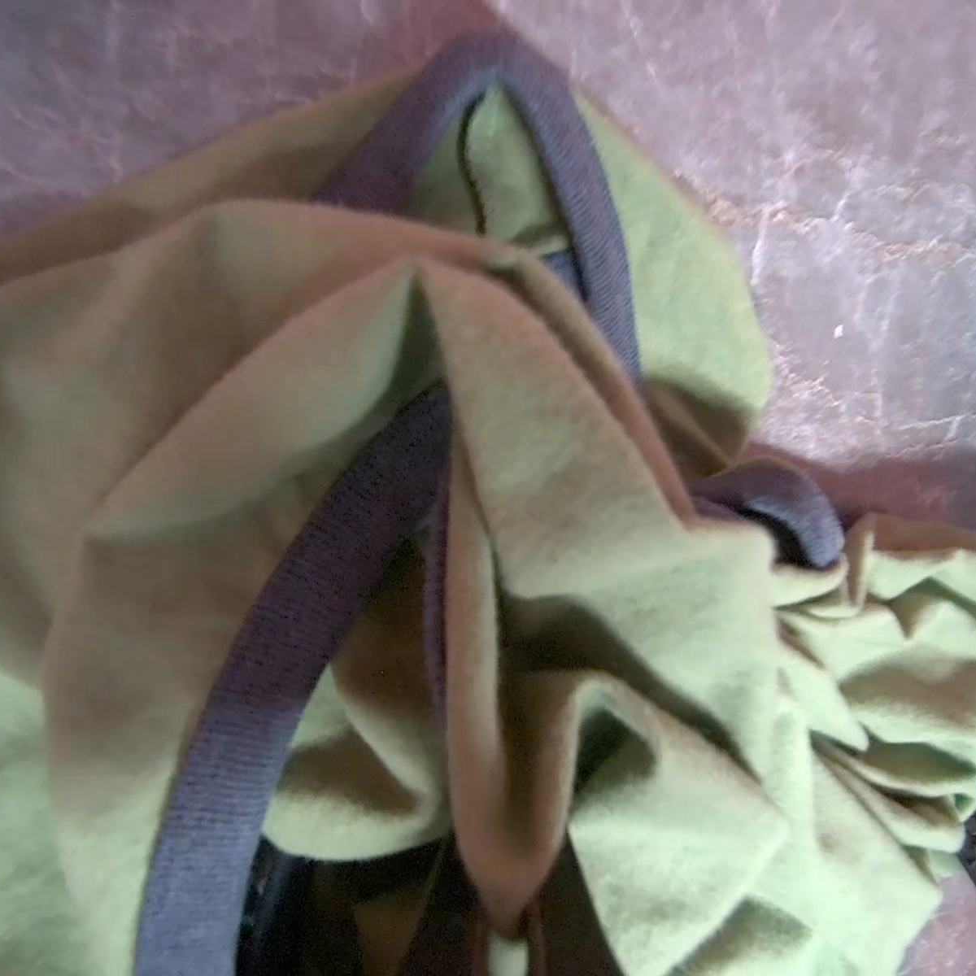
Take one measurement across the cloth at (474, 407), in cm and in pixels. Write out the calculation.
Physical size: about 13.2 cm
Edge pixels: (474, 108), (474, 887)
Apparent size = 887 - 108 = 779 px
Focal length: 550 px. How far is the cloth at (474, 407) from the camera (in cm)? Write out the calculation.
Depth = focal length * physical size / apparent size = 550 * 13.2 / 779 = 9.3 cm
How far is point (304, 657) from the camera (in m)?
0.101
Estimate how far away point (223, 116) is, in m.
0.110
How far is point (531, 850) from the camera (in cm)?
7.3
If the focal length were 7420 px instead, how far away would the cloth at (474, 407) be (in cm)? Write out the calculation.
Depth = focal length * physical size / apparent size = 7420 * 13.2 / 779 = 125.7 cm
